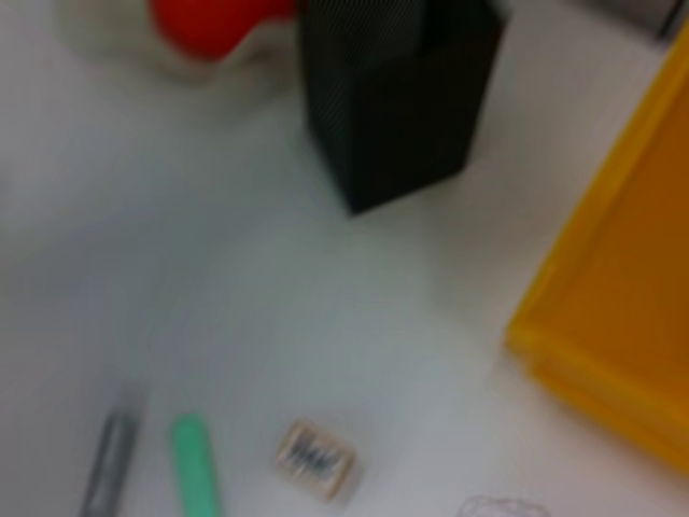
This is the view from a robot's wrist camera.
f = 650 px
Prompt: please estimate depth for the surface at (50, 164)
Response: 15.5 inches

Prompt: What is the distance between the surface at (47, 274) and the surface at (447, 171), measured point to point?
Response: 9.0 inches

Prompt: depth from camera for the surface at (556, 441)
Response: 12.5 inches

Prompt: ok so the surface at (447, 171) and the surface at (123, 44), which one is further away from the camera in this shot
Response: the surface at (123, 44)

